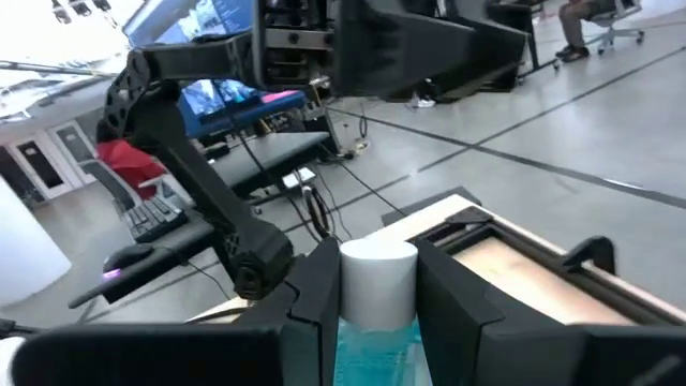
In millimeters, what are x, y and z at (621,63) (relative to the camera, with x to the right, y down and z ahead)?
(3076, -1438, 3814)

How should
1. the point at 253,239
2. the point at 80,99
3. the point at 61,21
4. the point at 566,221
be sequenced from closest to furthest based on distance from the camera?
the point at 253,239, the point at 566,221, the point at 61,21, the point at 80,99

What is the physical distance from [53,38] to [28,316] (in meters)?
3.231

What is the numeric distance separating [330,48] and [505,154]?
3.018 meters

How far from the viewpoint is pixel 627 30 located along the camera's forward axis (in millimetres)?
4493

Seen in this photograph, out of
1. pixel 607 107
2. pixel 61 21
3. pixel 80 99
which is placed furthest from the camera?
pixel 80 99

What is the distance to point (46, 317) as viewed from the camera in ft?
9.211

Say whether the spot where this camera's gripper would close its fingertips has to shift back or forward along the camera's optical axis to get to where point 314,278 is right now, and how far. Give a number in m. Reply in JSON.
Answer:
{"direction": "back", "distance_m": 0.032}

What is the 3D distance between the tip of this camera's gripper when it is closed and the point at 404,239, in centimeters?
55.2

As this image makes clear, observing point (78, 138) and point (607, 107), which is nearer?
point (607, 107)

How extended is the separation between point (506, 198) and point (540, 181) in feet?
0.922

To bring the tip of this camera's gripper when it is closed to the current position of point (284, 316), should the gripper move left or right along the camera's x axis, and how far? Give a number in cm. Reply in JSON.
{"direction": "left", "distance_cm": 2.1}

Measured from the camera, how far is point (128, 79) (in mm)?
415

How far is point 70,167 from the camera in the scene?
182.36 inches

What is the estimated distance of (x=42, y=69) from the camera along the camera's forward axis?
416.4cm

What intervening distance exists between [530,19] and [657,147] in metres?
2.760

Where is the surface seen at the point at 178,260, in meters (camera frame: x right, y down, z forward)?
(-0.416, 0.167, 0.876)

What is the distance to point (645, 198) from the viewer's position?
185.5 cm

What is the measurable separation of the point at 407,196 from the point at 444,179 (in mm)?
347

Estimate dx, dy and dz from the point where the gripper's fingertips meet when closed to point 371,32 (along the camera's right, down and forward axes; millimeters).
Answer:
(5, -106, 79)

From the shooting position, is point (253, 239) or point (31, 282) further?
point (31, 282)

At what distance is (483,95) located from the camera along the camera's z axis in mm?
4539

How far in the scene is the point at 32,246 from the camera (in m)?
3.348

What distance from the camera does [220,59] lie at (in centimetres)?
35.2

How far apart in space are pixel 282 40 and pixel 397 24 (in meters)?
0.064

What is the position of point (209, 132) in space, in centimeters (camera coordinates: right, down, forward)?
(-46.0, -21.2, 119.8)

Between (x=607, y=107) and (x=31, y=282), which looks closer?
(x=607, y=107)
